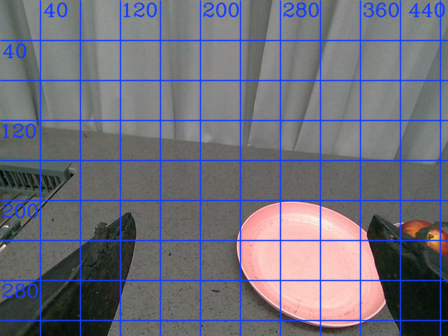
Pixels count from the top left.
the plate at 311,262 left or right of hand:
Right.
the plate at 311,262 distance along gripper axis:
0.224 m.
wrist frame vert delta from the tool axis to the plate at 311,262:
0.270 m down.
